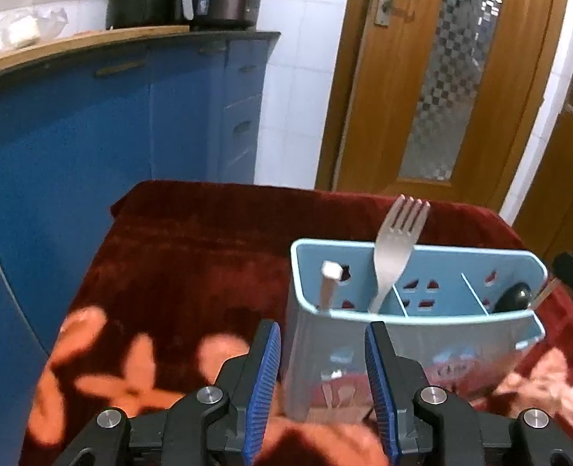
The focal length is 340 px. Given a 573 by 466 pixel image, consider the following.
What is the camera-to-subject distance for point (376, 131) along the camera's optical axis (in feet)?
3.666

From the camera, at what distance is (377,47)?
94.1 cm

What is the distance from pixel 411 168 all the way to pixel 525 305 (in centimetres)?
109.7

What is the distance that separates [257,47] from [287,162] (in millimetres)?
568

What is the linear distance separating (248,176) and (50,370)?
1398 millimetres

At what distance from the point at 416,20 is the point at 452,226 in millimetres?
826

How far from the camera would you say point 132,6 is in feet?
2.508

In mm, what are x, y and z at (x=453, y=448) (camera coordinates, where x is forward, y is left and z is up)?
(54, -33, -44)

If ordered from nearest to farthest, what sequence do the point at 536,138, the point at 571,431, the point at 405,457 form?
1. the point at 405,457
2. the point at 571,431
3. the point at 536,138

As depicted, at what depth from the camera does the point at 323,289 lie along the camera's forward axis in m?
0.141

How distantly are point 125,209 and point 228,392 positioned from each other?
383mm

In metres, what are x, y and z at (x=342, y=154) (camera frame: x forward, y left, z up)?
(1.165, -0.193, 0.277)

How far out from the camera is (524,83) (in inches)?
40.00

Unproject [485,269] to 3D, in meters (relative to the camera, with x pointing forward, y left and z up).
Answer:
(0.224, -0.149, -0.027)

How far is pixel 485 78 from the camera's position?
3.339 ft

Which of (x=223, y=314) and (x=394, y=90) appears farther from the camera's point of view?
(x=394, y=90)

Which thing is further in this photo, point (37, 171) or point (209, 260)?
point (37, 171)

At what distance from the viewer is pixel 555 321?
0.296 meters

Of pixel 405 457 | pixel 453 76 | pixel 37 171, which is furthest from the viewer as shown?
pixel 453 76

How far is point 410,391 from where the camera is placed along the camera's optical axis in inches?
2.97

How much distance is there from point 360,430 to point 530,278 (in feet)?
0.580

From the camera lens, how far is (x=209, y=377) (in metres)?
0.247

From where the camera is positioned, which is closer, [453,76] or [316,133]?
[453,76]
